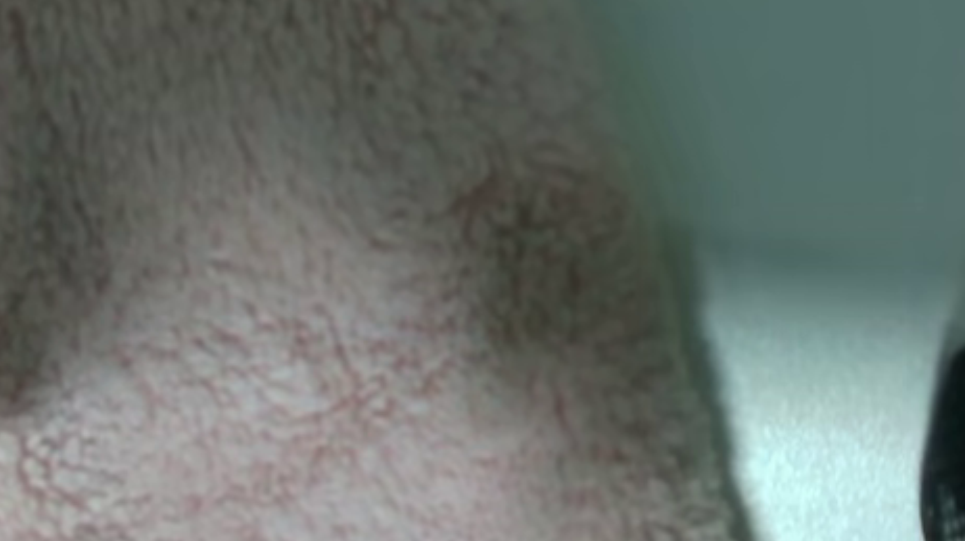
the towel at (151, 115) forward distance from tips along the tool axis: 1.2 centimeters
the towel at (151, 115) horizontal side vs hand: Left
